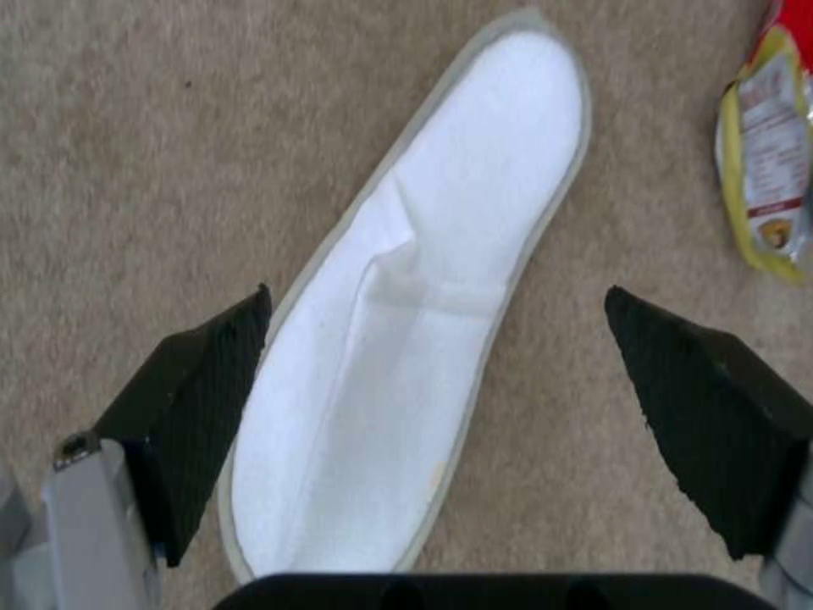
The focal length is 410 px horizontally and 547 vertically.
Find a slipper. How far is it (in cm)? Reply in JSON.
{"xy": [343, 460], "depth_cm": 20.0}
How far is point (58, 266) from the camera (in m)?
0.203
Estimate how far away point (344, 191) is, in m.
0.232
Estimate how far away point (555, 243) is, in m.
0.255
